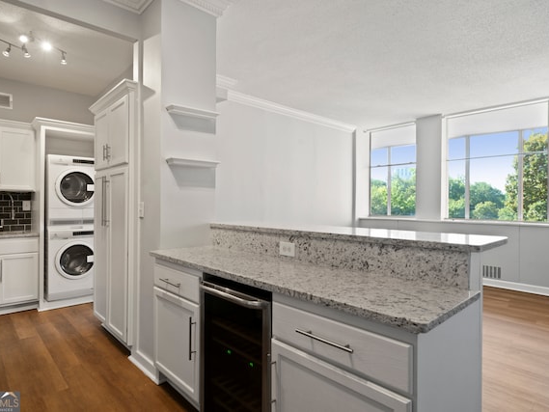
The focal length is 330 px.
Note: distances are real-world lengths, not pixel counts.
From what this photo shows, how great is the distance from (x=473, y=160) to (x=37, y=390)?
630 centimetres

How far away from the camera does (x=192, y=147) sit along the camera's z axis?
98.4 inches

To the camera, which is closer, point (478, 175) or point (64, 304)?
point (64, 304)

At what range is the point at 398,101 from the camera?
5157 millimetres

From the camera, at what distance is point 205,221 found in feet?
8.56

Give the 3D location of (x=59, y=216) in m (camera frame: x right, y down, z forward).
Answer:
(-2.44, 0.12, 3.71)

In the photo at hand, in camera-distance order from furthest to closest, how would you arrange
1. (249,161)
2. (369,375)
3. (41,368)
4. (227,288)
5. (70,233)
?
1. (249,161)
2. (70,233)
3. (41,368)
4. (227,288)
5. (369,375)

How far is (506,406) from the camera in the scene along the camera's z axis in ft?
6.84

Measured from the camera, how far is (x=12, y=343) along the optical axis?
2.83 meters

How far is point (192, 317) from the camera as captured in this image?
1.86m

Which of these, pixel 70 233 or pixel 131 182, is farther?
pixel 70 233

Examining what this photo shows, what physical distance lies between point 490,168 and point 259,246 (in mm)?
4929

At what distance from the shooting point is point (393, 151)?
6881 millimetres

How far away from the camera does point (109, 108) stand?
2.90m

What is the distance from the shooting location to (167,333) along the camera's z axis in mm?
2081

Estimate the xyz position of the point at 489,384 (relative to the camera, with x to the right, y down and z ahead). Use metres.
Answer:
(1.49, 1.24, 2.34)

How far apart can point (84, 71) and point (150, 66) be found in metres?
1.88

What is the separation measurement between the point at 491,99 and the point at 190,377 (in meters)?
5.48

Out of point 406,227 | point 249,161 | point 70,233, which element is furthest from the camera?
point 406,227

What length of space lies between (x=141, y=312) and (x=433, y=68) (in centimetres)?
396

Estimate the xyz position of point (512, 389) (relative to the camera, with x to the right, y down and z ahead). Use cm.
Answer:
(161, 124, 229)

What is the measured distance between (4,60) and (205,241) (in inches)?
123

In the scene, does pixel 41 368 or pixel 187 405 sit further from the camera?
pixel 41 368
